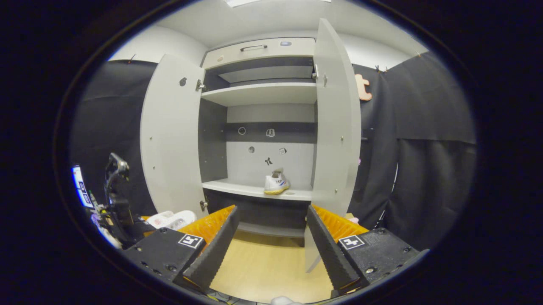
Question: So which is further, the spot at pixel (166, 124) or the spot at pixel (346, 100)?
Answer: The spot at pixel (166, 124)

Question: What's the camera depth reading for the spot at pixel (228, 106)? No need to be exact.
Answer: Approximately 28 inches

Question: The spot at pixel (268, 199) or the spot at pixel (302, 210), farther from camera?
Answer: The spot at pixel (268, 199)

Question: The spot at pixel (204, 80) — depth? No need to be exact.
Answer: Approximately 18 inches

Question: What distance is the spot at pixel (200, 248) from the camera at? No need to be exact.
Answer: Approximately 2 inches

